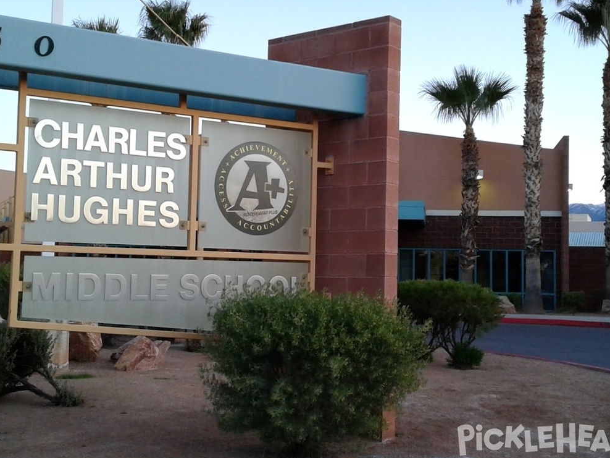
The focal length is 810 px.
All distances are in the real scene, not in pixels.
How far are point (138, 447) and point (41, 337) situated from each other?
2344 millimetres

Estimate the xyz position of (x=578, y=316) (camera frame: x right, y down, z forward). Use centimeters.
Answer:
(889, 283, 2626)

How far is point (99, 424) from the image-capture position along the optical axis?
7.68m

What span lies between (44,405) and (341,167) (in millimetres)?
4169

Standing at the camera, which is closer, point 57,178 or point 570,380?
point 57,178

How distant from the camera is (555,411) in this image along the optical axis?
891cm

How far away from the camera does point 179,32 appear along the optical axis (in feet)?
70.6

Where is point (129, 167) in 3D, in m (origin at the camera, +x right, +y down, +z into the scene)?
(-1.49, -0.52, 6.88)

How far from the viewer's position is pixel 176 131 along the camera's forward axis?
23.2 feet

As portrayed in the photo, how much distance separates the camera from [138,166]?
22.6 ft

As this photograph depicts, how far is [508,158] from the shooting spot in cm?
3294

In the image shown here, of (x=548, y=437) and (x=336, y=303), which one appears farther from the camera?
(x=548, y=437)

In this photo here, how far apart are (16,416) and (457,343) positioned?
7.02 metres

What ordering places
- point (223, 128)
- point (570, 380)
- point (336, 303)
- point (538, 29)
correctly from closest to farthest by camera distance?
point (336, 303) < point (223, 128) < point (570, 380) < point (538, 29)

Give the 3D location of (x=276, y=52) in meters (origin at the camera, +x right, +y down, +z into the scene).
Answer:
(-0.28, -1.79, 8.17)

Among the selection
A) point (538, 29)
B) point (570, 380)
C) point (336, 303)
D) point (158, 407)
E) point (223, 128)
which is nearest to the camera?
point (336, 303)

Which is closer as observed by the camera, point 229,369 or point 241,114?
point 229,369

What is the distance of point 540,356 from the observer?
49.5ft

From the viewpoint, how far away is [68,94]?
664 cm

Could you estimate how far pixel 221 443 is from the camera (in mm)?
6904

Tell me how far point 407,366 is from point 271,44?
382 cm

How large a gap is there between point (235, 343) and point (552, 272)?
27.0 m

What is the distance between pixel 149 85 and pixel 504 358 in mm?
9469
